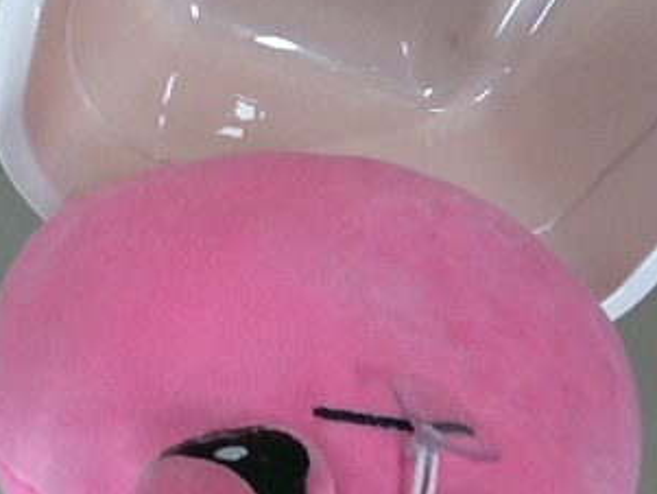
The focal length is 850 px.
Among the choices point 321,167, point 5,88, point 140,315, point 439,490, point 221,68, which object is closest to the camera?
point 439,490

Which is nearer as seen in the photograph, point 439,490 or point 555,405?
point 439,490

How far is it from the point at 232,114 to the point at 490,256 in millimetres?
199

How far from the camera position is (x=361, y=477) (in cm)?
17.6

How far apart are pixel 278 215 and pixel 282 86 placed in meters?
0.180

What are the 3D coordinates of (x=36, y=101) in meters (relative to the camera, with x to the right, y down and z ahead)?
(-0.102, -0.051, 0.290)

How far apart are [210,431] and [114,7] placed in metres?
0.243

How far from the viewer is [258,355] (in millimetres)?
193

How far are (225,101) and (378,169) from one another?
0.532 feet

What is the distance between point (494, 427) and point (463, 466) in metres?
0.014

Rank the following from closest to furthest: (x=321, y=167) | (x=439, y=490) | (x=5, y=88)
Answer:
1. (x=439, y=490)
2. (x=321, y=167)
3. (x=5, y=88)

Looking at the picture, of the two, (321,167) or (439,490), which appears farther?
(321,167)

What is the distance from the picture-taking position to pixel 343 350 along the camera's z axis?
197 mm

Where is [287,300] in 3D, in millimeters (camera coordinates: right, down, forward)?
(-10, 13, 203)

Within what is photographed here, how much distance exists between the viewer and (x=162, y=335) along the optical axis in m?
0.196

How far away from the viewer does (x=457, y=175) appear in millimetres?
405

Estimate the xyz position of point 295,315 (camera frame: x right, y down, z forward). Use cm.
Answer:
(-0.8, 1.6, 20.1)

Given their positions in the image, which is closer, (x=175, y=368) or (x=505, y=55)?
(x=175, y=368)

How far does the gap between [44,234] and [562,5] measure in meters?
0.257

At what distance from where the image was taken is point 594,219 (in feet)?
1.122

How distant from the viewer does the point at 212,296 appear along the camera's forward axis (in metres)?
0.202

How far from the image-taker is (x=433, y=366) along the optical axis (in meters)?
0.201

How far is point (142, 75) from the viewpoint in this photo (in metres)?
0.385
